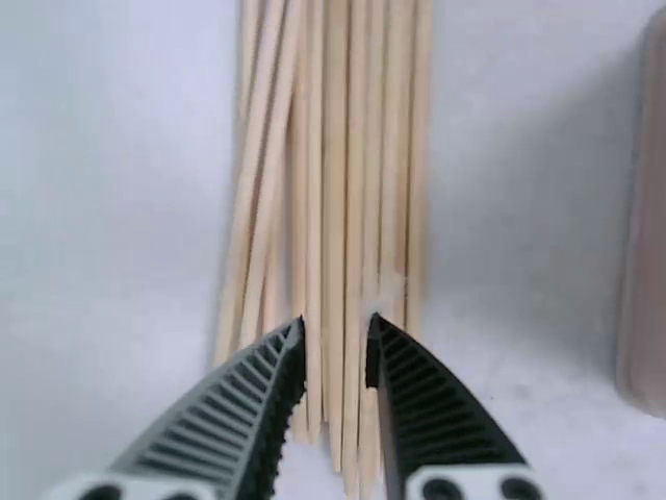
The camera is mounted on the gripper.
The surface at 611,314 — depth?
165 mm
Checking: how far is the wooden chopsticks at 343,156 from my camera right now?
158 mm
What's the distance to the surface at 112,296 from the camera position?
174 mm
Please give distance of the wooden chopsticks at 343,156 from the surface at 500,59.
57 mm
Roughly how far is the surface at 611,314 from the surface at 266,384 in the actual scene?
127 mm
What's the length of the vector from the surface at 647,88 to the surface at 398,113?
79 mm
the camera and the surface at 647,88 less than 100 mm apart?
No
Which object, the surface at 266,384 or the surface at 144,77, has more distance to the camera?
The surface at 144,77
